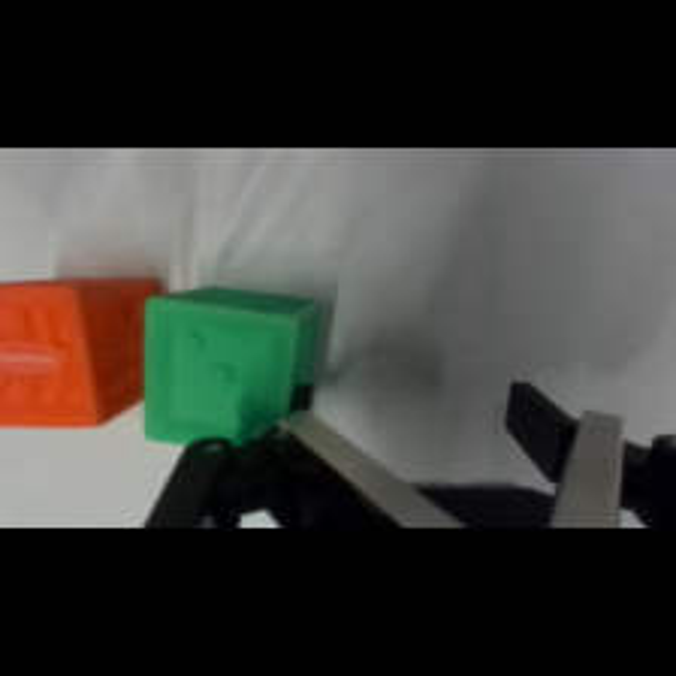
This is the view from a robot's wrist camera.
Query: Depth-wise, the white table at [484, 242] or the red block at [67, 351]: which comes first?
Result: The red block.
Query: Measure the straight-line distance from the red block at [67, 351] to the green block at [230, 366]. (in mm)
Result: 57 mm.
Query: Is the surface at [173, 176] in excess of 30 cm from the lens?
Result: No.
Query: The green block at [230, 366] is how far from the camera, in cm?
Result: 12.7 cm.
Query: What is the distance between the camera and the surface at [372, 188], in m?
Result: 0.156 m.
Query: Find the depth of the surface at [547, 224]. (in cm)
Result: 15.3 cm.
